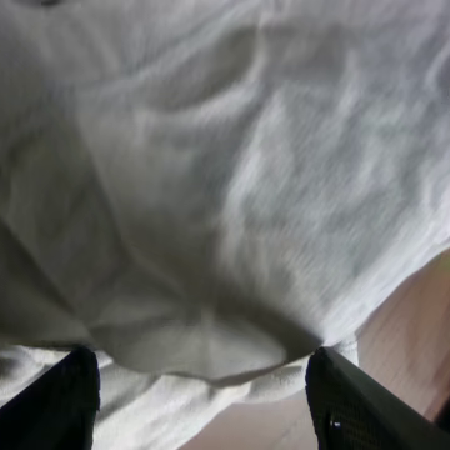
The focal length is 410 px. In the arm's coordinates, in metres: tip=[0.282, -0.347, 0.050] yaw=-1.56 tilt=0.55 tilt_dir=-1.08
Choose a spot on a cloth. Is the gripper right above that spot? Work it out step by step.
Cloth: at (153, 180)
Spot straight below the gripper: (136, 301)
Offset right in the image ≈ 0.007 m
Offset up in the image ≈ 0.039 m
Image right, in the arm's axes = (cos(yaw), sin(yaw)) = (cos(-1.56), sin(-1.56)) = (0.011, -1.000)
Image up, in the arm's axes = (-sin(yaw), cos(yaw)) = (1.000, 0.011)
Move = offset right · image right + offset up · image up = 0.007 · (0.011, -1.000) + 0.039 · (1.000, 0.011) = (0.039, -0.007) m
New position = tip + move = (0.282, -0.347) + (0.039, -0.007) = (0.321, -0.354) m
Distance to move = √(0.039² + (-0.007)²) = 0.040 m
Lined up (within 0.02 m)? 0.040 ≥ 0.02, so no
